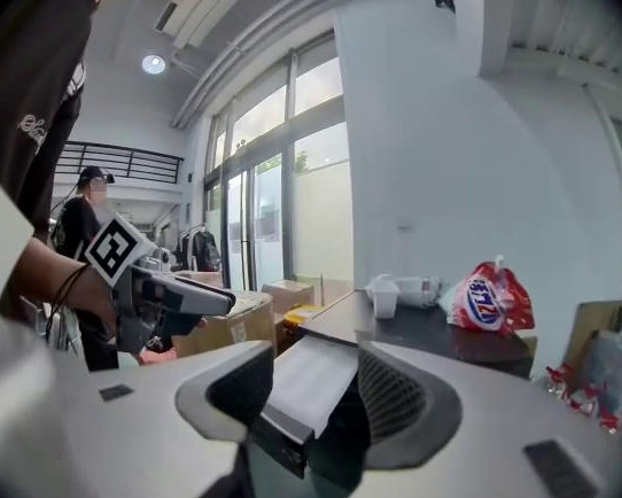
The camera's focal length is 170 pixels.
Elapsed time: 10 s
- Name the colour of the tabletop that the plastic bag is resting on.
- The tabletop is dark, close to black.
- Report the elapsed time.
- The elapsed time is 10 s.
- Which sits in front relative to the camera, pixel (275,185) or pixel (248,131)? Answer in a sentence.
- Looking at pixel (275,185) and pixel (248,131), what sits nearer the lens is pixel (275,185).
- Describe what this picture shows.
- A gripper's two dark jaws point toward an open drawer in a dark table holding white containers and a plastic bag, in a bright room with tall windows and people on the left.
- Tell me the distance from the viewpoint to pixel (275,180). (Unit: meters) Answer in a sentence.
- Pixel (275,180) sits 2.29 meters from the camera.
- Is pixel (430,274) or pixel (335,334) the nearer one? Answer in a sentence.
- Comparing pixel (430,274) and pixel (335,334), the smaller distance from the camera belongs to pixel (335,334).
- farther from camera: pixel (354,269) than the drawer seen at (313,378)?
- yes
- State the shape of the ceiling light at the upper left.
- Round
